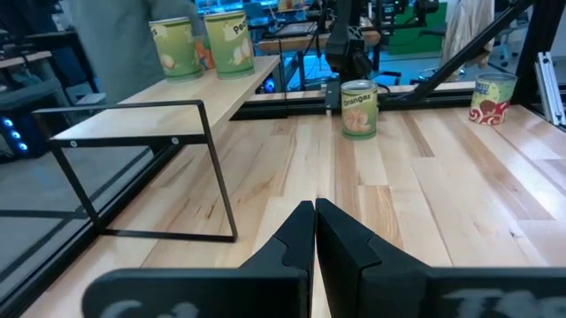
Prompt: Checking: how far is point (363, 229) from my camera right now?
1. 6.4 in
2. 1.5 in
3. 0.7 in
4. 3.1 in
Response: 4.

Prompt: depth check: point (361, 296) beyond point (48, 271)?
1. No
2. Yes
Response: 1.

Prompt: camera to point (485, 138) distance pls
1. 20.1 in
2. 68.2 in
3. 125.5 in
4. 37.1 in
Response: 1.

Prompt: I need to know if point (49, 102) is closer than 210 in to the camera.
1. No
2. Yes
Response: 2.

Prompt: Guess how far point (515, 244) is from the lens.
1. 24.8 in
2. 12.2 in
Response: 2.

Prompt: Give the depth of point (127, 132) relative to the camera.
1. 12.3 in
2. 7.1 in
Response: 1.

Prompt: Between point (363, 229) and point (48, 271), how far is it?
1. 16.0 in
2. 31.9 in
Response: 1.

